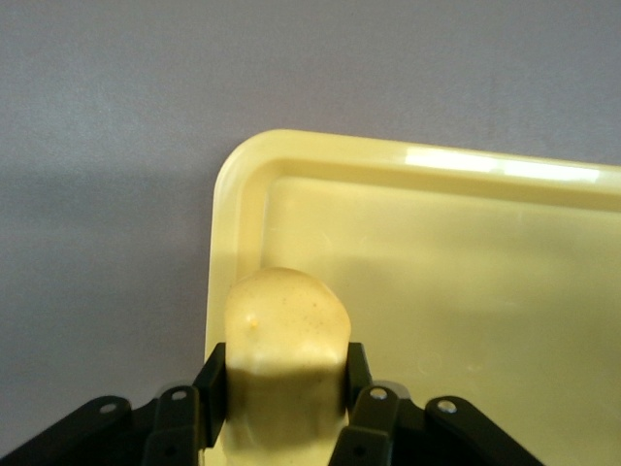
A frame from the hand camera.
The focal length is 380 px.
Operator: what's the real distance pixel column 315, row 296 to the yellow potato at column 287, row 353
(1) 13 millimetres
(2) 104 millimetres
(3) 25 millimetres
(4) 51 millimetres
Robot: (3)
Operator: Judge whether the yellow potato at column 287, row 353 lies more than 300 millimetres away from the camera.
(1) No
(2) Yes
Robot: (1)
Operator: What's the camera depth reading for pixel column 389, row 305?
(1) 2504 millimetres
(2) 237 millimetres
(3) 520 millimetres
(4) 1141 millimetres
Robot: (2)
